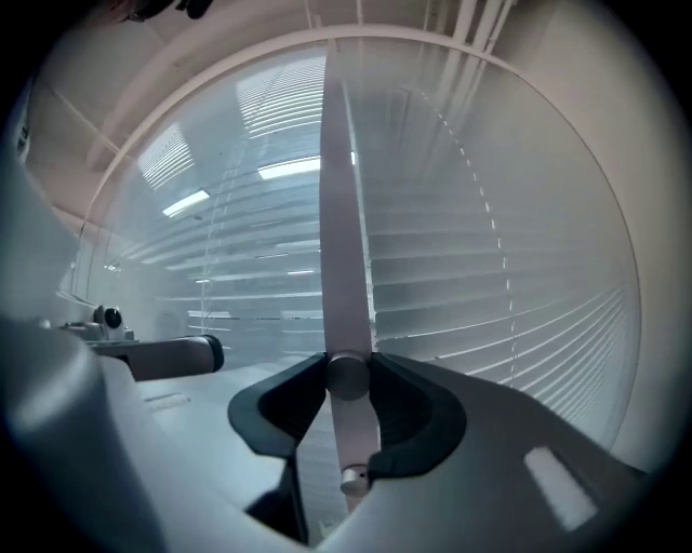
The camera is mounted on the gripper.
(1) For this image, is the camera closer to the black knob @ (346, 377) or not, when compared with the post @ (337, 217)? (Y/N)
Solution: Y
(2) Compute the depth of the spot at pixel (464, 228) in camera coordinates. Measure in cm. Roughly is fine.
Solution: 17cm
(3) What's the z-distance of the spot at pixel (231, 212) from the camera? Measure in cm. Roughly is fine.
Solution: 20cm
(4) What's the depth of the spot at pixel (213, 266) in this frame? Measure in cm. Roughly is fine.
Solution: 19cm
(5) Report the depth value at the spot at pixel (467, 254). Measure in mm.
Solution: 159mm
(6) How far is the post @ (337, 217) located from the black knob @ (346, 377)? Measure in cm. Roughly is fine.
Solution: 11cm
